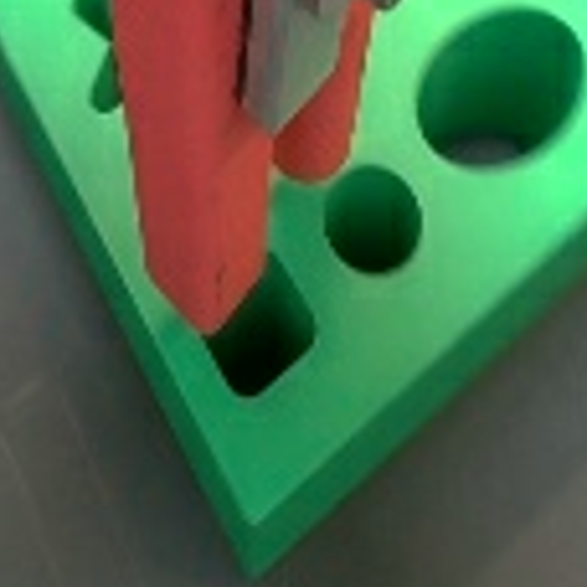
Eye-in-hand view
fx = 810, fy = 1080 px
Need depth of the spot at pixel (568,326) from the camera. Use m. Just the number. 0.275
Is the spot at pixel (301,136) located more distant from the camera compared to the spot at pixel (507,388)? No.
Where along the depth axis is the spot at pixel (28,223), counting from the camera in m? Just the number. 0.275
